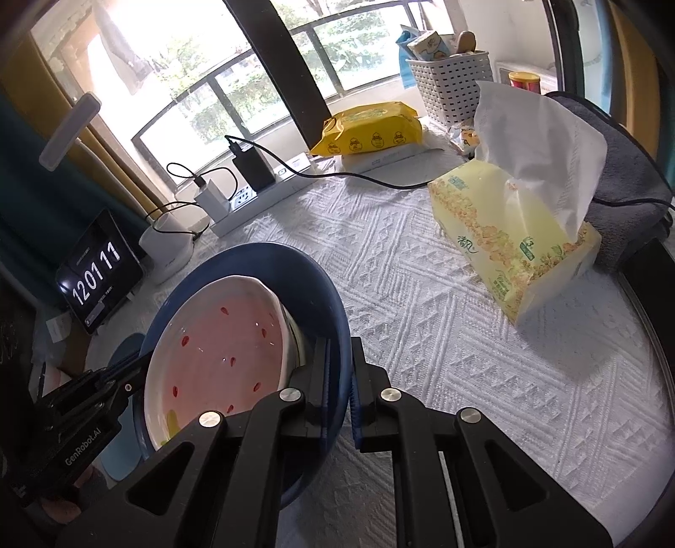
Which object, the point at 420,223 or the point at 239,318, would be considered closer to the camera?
the point at 239,318

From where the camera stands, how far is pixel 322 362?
0.316 ft

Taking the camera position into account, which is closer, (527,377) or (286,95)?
(527,377)

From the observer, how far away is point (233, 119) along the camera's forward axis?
1.539 metres

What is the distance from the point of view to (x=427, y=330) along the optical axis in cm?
17.4

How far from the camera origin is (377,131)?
0.938 ft

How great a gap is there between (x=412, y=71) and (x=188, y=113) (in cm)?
183.8

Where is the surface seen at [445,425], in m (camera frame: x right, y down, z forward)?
(0.035, 0.047, 0.066)

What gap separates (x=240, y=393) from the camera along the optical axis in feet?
0.527

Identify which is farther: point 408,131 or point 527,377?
point 408,131

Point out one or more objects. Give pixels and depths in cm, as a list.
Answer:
- yellow tissue pack (511, 236): 13.3 cm
- yellow wipes pack (371, 131): 28.8 cm
- white lattice basket (452, 91): 24.8 cm

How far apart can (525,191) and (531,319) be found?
3.40 inches

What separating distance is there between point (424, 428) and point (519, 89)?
18.9cm

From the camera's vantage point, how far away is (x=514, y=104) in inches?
4.38

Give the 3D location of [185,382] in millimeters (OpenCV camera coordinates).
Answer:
(-105, 76, 151)

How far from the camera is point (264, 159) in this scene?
344 mm

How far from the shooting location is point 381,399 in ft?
0.248

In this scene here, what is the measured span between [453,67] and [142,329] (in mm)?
591
